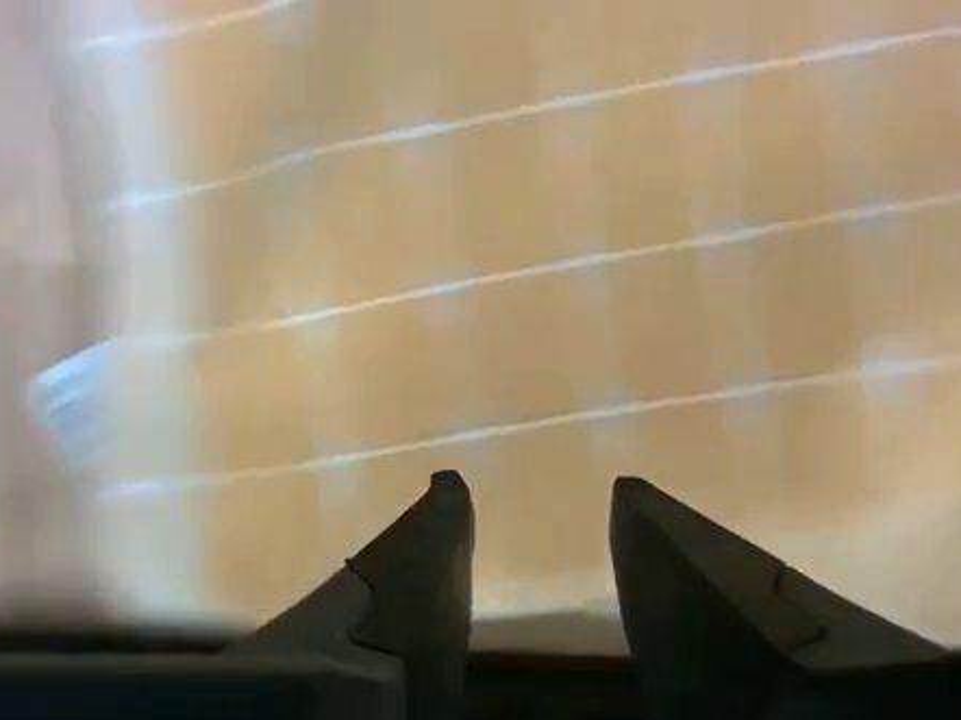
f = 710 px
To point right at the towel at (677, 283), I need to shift 3.3 cm right and 2.0 cm up.
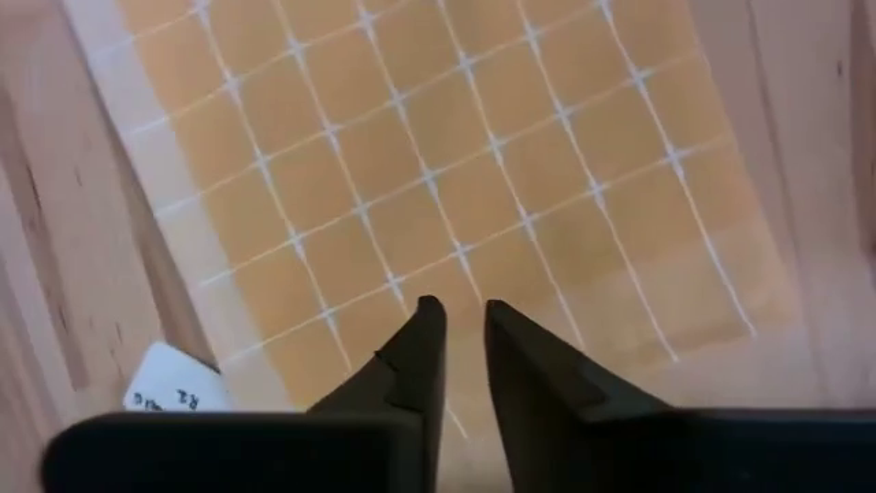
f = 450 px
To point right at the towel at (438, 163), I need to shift 0.9 cm left and 2.2 cm up.
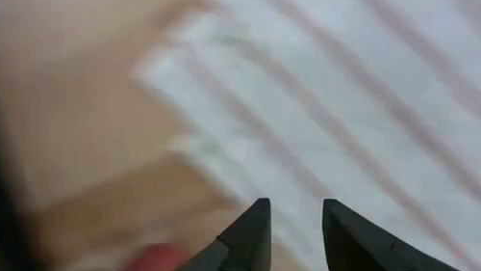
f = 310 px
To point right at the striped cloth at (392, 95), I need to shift 6.4 cm right and 2.6 cm up.
